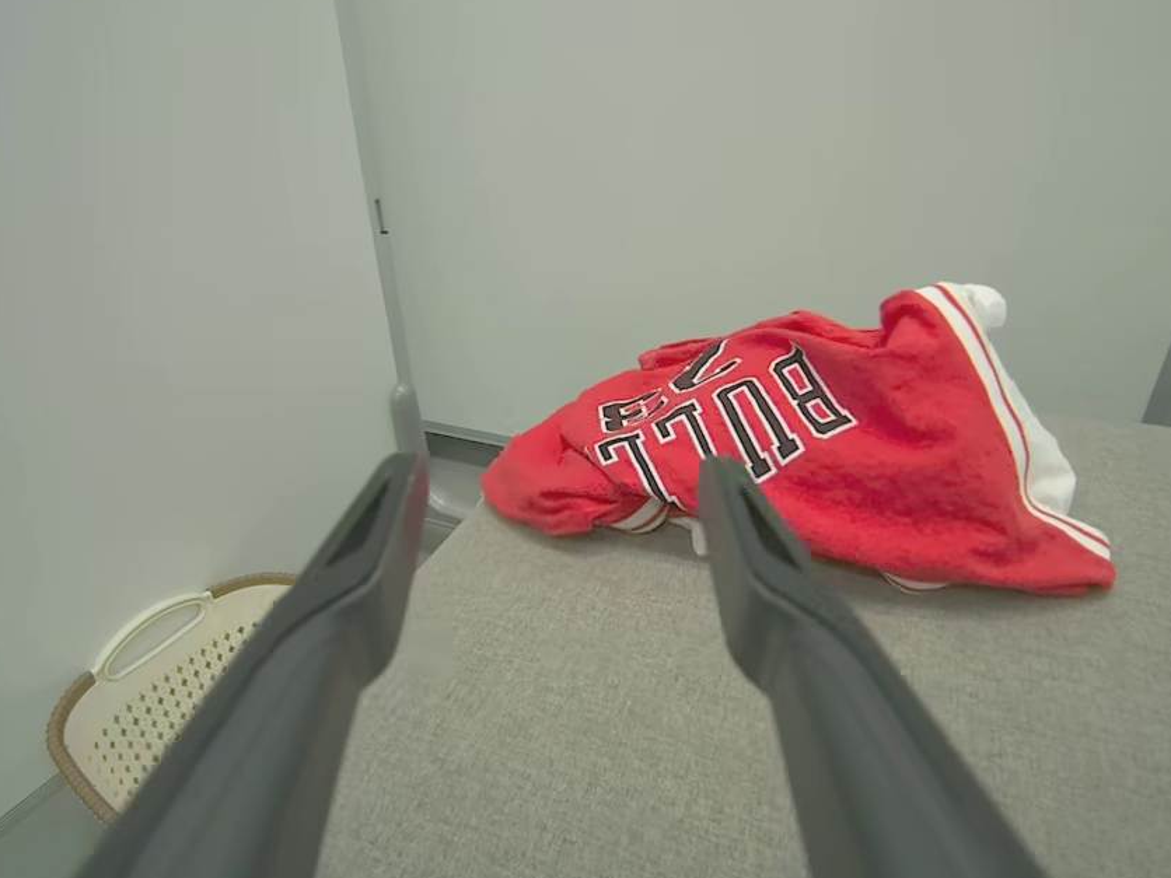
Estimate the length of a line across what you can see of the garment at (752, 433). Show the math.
Actual size ≈ 27.1 cm
Edges: (531, 428), (1055, 440)
Size in pixels = √((1055 − 531)² + (440 − 428)²) = 524 px
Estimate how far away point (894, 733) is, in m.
0.062
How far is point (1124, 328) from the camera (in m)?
0.664
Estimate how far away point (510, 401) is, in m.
1.032
